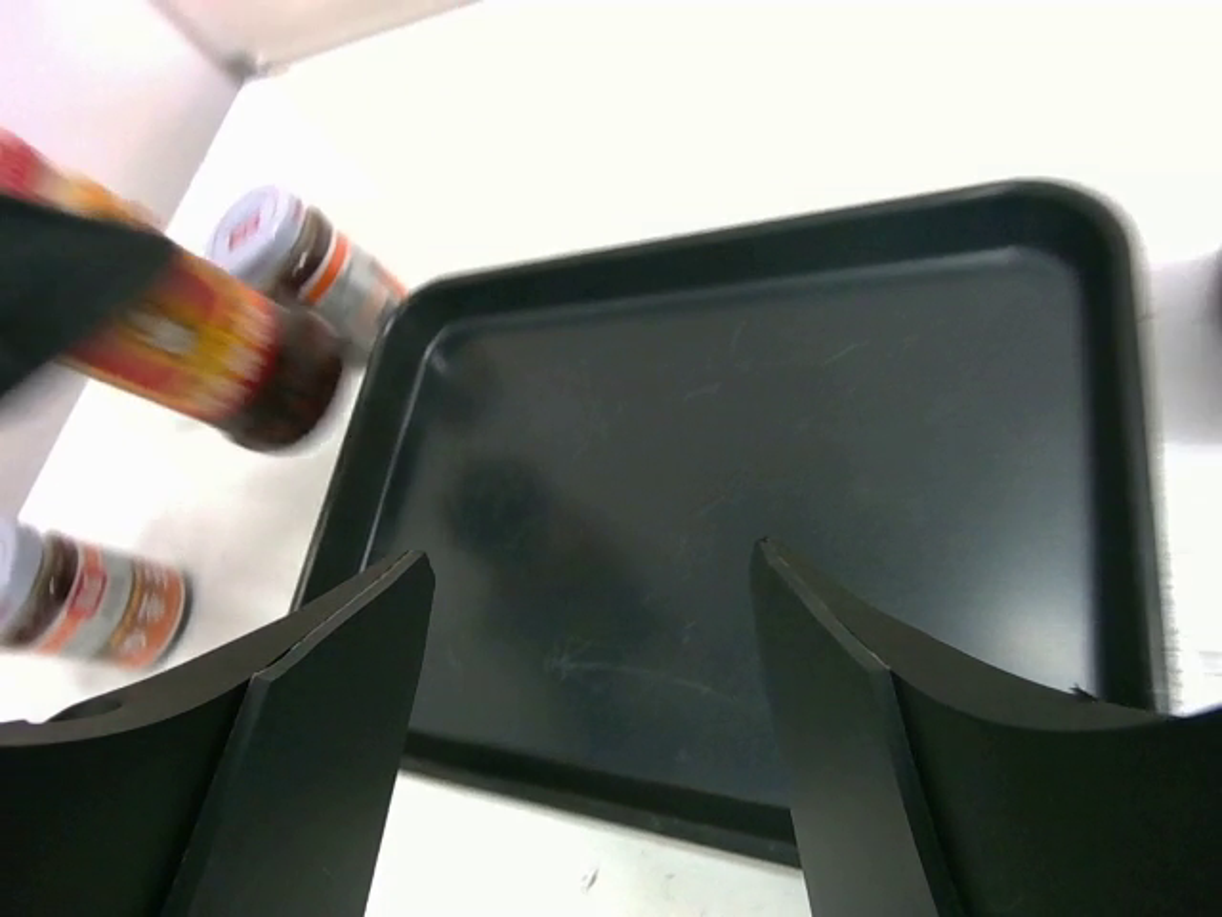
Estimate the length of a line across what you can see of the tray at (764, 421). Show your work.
Physical span ~ 24.6 cm
Edge pixels: (683, 240), (790, 861)
Span in the image = sqrt((790 - 683)**2 + (861 - 240)**2) = 630 px
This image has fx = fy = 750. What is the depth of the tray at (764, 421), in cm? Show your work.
Depth = focal length * physical span / span in the image = 750 * 24.6 / 630 = 29.3 cm
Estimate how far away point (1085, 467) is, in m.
0.25
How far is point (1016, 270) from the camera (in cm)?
28.4
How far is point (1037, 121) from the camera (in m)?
0.30
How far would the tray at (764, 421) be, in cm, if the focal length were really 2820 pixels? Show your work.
Depth = focal length * physical span / span in the image = 2820 * 24.6 / 630 = 110.1 cm
